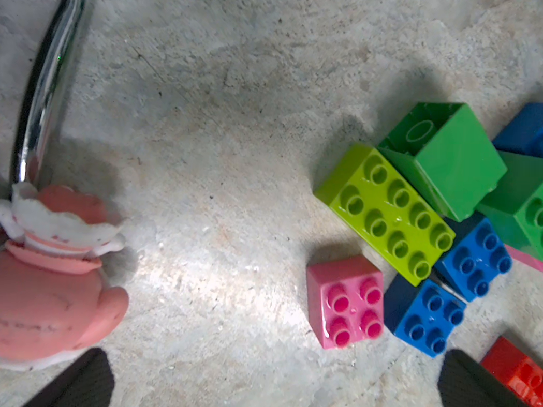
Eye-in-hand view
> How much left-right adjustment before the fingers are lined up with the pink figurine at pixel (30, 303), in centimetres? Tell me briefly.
Roughly 7.7 cm left.
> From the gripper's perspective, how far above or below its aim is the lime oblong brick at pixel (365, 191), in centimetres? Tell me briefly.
Nudge it 0.9 cm up.
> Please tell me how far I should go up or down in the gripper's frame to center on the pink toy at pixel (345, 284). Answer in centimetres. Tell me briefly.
It's 2.9 cm down in the gripper's frame.
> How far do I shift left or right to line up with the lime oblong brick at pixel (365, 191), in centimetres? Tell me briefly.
About 3.9 cm right, I think.
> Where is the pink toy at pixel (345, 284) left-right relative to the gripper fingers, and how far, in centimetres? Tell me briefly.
3.2 cm right, roughly.
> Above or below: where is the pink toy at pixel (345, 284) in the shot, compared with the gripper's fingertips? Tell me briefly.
In the shot, the pink toy at pixel (345, 284) is above the gripper's fingertips.
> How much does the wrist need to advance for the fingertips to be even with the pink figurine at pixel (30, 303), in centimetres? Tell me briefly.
1.7 cm along the approach axis.
